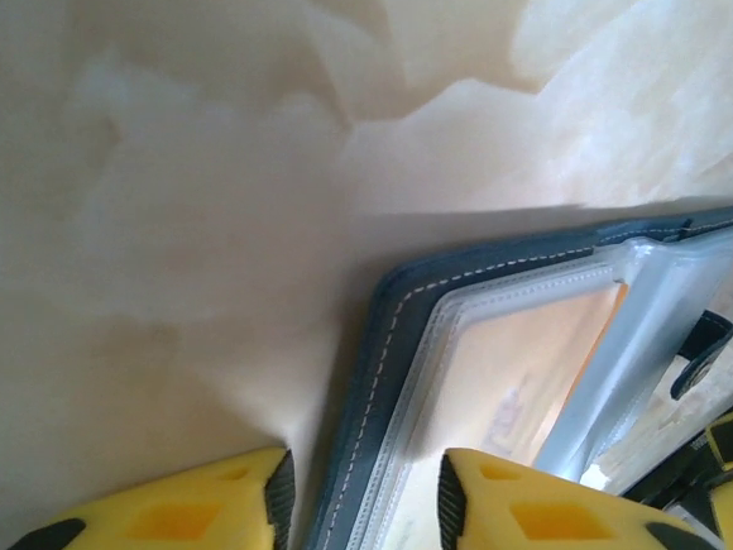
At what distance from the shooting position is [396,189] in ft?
0.236

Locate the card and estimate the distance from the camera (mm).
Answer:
[532,362], 104 mm

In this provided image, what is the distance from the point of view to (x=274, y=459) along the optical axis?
8.3cm

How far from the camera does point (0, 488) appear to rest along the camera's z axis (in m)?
0.060

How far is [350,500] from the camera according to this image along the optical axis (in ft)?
0.310

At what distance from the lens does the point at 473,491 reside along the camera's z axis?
0.072 m

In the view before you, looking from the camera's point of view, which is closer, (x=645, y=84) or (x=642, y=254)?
(x=645, y=84)

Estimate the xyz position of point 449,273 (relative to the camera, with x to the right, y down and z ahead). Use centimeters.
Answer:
(1.3, 0.0, 7.9)

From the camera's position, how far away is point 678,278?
129 mm

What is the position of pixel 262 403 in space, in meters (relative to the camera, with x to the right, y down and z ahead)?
(-0.017, 0.021, 0.080)

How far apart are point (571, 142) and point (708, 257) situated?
7.7cm

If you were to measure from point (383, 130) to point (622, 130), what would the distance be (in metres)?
0.058

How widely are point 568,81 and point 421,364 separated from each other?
0.052 m

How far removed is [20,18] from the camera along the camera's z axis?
40 millimetres

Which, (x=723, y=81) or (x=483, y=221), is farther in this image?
(x=723, y=81)

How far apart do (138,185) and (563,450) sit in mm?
138

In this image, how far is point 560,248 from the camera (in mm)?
96

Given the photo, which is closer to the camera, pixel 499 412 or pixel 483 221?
pixel 483 221
